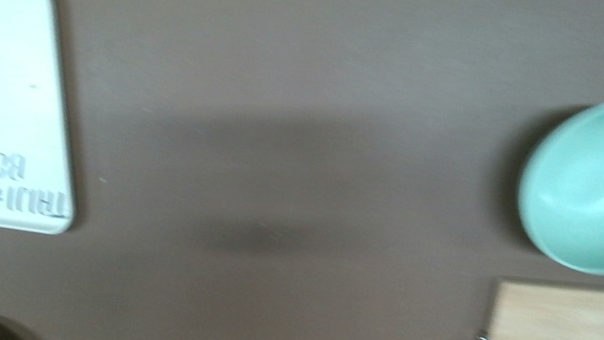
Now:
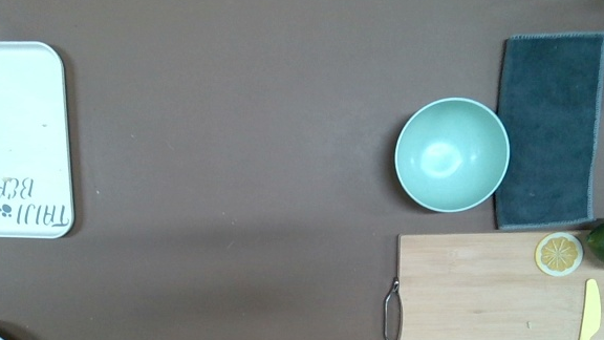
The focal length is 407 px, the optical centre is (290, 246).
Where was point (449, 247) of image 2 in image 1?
[571, 305]
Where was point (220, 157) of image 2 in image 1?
[262, 149]
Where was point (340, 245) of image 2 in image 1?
[414, 282]
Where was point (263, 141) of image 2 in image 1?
[324, 131]
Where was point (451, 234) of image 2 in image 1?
[578, 289]
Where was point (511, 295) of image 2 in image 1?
out of view
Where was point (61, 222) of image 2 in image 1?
[59, 214]
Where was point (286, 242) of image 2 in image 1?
[342, 271]
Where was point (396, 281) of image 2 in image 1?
[484, 337]
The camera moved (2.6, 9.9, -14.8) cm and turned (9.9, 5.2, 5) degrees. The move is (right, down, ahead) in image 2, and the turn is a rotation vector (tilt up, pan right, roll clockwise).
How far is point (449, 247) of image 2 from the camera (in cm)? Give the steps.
Same point in image 1: (571, 305)
Lens distortion: small
Corrected for the turn = (571, 305) rotated by (-9.9, -5.2, -5) degrees = (535, 351)
Shift in y = 351 - 247 = 104 px
Pixels from centre = 351 - 246 = 105 px
Depth = (focal length * move down - pixels from centre * move ahead) / shift = (407 * 9.9 - 105 * (-14.8)) / 104 = (4029.3 - (-1554)) / 104 = 5583.3 / 104 = 53.7 cm
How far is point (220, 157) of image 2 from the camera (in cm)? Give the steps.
Same point in image 1: (262, 149)
Lens distortion: small
Corrected for the turn = (262, 149) rotated by (-9.9, -5.2, -5) degrees = (220, 225)
Shift in y = 225 - 157 = 68 px
Pixels from centre = 225 - 246 = -21 px
Depth = (focal length * move down - pixels from centre * move ahead) / shift = (407 * 9.9 - (-21) * (-14.8)) / 68 = (4029.3 - 310.8) / 68 = 3718.5 / 68 = 54.7 cm
